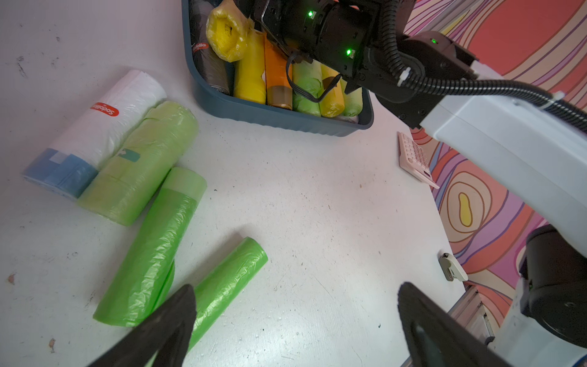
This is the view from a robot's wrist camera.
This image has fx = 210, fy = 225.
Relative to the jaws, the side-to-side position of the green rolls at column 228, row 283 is 7 cm to the left.
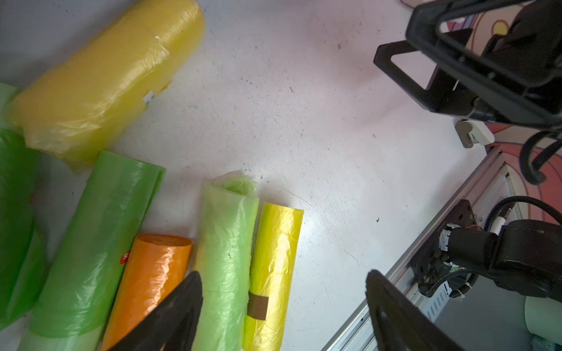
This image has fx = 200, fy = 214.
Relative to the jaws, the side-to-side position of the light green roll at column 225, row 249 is 5 cm to the left.
